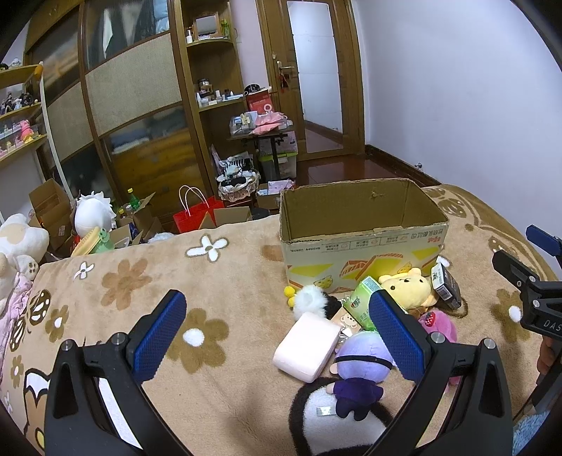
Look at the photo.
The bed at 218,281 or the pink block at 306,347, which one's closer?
The closer one is the pink block.

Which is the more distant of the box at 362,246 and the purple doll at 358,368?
Farther: the box

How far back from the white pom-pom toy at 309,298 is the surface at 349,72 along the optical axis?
The surface at 349,72 is 1309 mm farther back.

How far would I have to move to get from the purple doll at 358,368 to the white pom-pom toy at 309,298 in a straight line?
It comes to 112 mm.

